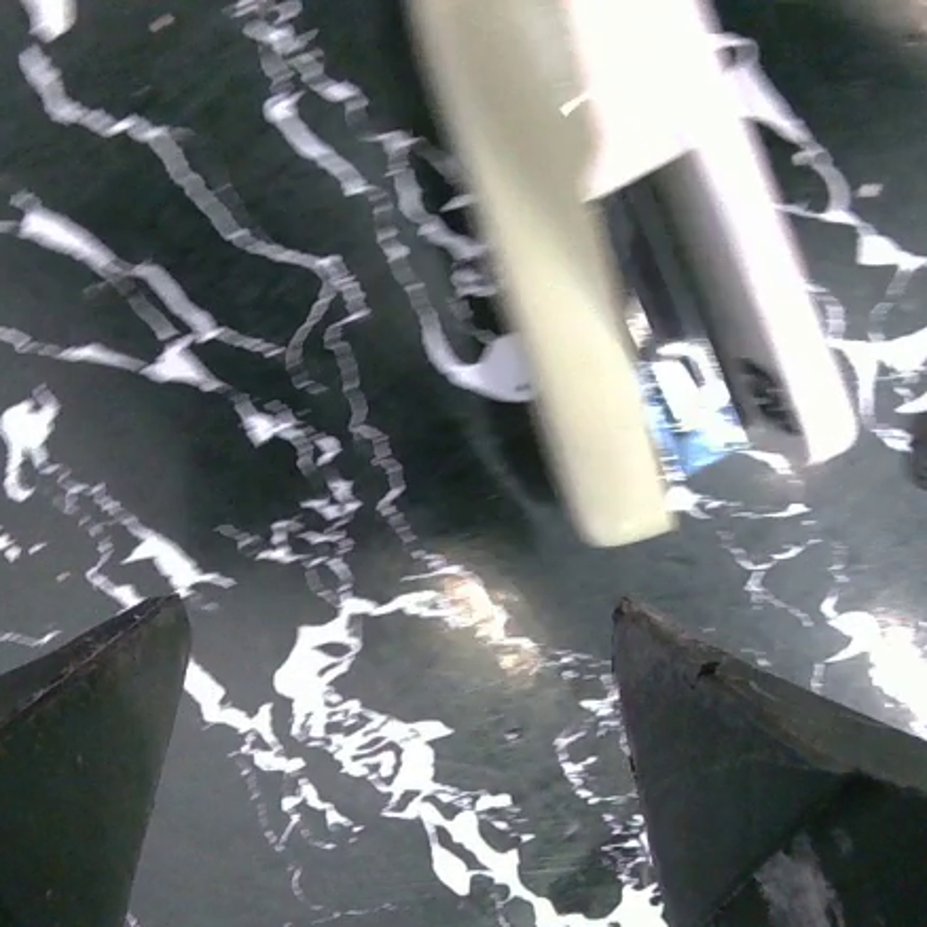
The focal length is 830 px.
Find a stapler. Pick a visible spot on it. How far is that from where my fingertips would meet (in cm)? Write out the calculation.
Where the fingertips would meet: pixel (394, 623), depth ≈ 14.9 cm
Stapler: pixel (593, 125), depth ≈ 12.6 cm
Ahead = object depth − fingertip depth = 12.6 − 14.9 = -2.3 cm
Right of the fingertips ≈ 3.1 cm
Down from the fingertips ≈ -7.9 cm
Distance = √(ahead² + right² + down²) = √((-2.3)² + 3.1² + (-7.9)²) = 8.8 cm
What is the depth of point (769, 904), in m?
0.09
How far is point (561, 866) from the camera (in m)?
0.21
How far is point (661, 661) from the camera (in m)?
0.12
